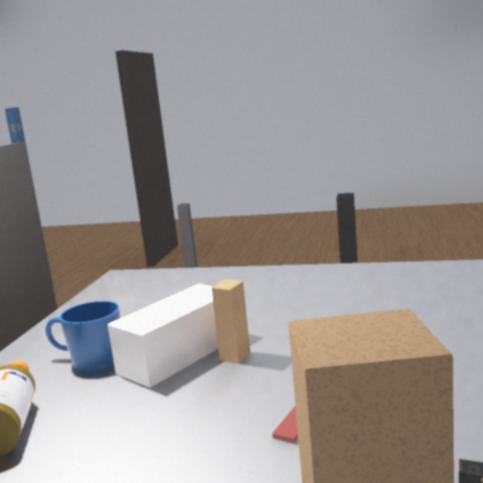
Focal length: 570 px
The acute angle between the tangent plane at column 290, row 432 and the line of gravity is 89°.
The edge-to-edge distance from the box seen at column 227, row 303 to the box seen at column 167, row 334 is 0.023 m.
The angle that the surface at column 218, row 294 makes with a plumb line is 1°.
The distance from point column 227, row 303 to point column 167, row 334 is 0.098 m.
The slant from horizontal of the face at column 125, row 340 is 90°.
